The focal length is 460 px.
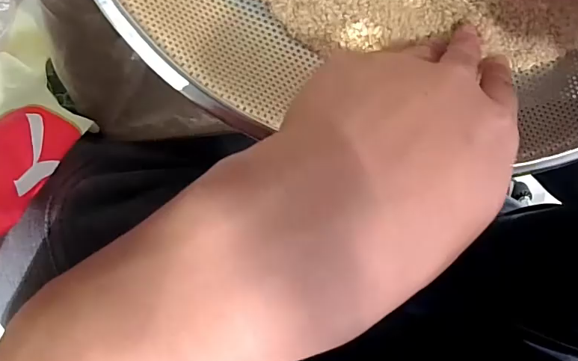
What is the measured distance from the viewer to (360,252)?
0.115 m

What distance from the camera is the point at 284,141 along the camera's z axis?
13.0 centimetres

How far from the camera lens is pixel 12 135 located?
187 millimetres

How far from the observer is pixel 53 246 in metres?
0.203

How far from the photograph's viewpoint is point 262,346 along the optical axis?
12.0 cm

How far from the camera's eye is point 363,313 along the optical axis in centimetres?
11.8
